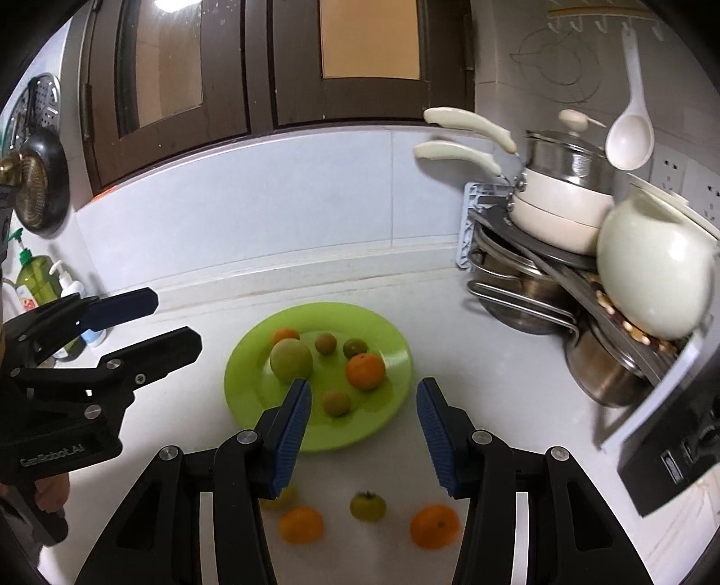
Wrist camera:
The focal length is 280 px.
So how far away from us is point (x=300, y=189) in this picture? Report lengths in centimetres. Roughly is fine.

About 38 cm

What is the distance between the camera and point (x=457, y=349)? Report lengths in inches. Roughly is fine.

About 14 in

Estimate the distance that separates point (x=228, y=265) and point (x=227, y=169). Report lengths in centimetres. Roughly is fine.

About 16 cm

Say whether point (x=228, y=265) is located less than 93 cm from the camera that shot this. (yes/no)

Yes

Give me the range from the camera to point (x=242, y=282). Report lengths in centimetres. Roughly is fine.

About 43 cm

